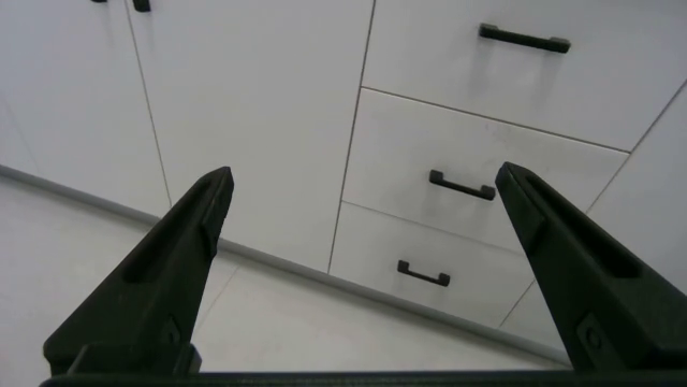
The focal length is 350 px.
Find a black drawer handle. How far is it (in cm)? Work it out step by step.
Pixel: (556, 44)
Edges: (479, 30), (569, 47)
Apparent size = √((569 - 479)² + (47 - 30)²) = 92 px
Real size ≈ 10.1 cm
Distance = focal length · real size / apparent size = 350 · 10.1 / 92 = 38.4 cm
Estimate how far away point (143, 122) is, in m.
0.66
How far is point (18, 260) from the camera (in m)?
0.80
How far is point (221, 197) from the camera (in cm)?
11.8
